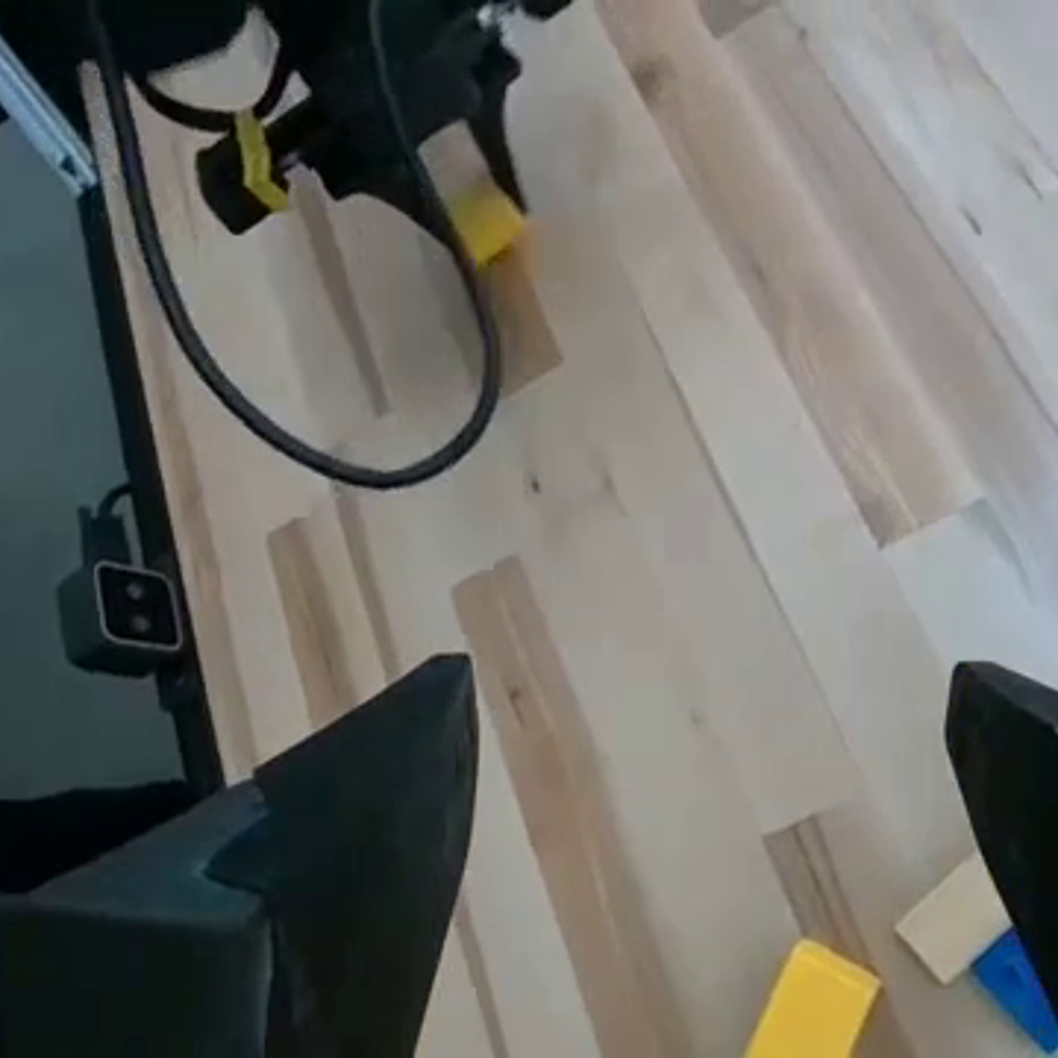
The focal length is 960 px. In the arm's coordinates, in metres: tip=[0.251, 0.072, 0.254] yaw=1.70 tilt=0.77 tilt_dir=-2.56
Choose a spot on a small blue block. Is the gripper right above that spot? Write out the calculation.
Small blue block: pixel (1000, 983)
Going straight down, the gripper lands at: (949, 799)
Offset right in the image ~ 0.012 m
Offset up in the image ~ -0.058 m
Image right, in the arm's axes = (cos(yaw), sin(yaw)) = (cos(1.70), sin(1.70)) = (-0.129, 0.992)
Image up, in the arm's axes = (-sin(yaw), cos(yaw)) = (-0.992, -0.129)
Move = offset right * image right + offset up * image up = 0.012 * (-0.129, 0.992) + (-0.058) * (-0.992, -0.129) = (0.056, 0.019) m
Goal = tip + move = (0.251, 0.072) + (0.056, 0.019) = (0.307, 0.091) m
Length of the move = sqrt(0.056**2 + 0.019**2) = 0.059 m
Lined up (within 0.02 m)? 0.059 >= 0.02, so no
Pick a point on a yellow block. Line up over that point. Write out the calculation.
Yellow block: pixel (824, 997)
Going straight down, the gripper lands at: (949, 799)
Offset right in the image ~ -0.042 m
Offset up in the image ~ -0.063 m
Image right, in the arm's axes = (cos(yaw), sin(yaw)) = (cos(1.70), sin(1.70)) = (-0.129, 0.992)
Image up, in the arm's axes = (-sin(yaw), cos(yaw)) = (-0.992, -0.129)
Move = offset right * image right + offset up * image up = -0.042 * (-0.129, 0.992) + (-0.063) * (-0.992, -0.129) = (0.068, -0.034) m
Goal = tip + move = (0.251, 0.072) + (0.068, -0.034) = (0.319, 0.038) m
Length of the move = sqrt(0.068**2 + (-0.034)**2) = 0.076 m
Lined up already (within 0.02 m)? 0.076 >= 0.02, so no
